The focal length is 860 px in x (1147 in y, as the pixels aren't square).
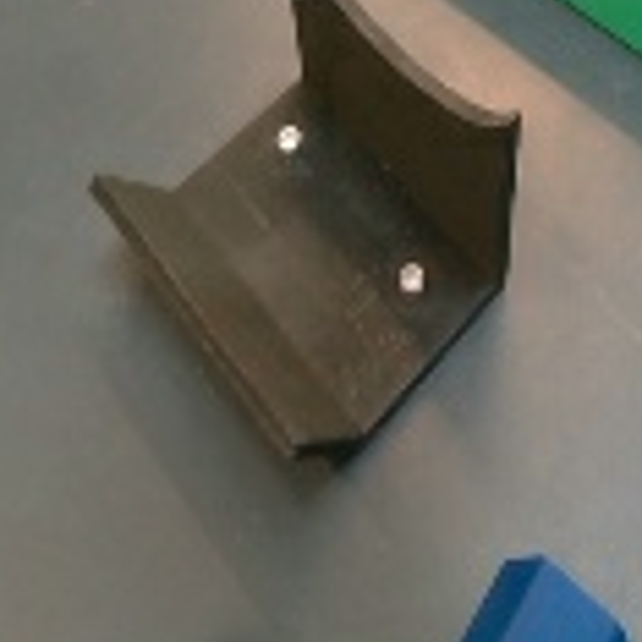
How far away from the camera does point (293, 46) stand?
1.326 ft

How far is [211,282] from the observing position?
0.326 meters

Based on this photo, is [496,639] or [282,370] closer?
[496,639]

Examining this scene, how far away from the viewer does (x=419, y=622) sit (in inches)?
11.28

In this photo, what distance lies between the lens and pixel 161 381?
33.8 centimetres

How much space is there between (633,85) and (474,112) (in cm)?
12.3

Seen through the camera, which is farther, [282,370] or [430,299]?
[430,299]

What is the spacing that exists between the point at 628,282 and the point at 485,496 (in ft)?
0.301

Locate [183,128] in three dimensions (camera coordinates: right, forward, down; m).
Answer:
(-0.059, 0.389, -0.064)

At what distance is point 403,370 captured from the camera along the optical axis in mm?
319

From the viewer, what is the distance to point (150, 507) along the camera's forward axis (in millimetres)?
317

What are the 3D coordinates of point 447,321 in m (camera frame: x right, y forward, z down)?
(0.049, 0.325, 0.000)

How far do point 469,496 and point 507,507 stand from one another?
0.046 feet

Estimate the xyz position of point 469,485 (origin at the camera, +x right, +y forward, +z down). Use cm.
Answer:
(5.4, 30.4, 4.4)

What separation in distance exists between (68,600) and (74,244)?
11.5 centimetres

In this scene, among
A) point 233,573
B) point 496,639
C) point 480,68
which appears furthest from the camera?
point 480,68

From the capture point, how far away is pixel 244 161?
369mm

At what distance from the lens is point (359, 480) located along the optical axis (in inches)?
12.22

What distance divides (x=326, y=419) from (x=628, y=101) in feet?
0.595

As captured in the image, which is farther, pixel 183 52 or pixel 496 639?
pixel 183 52

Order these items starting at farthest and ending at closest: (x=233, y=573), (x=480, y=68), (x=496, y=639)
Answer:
(x=480, y=68) → (x=233, y=573) → (x=496, y=639)

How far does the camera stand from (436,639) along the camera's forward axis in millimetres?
284

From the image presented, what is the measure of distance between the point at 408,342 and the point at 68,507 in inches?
5.07
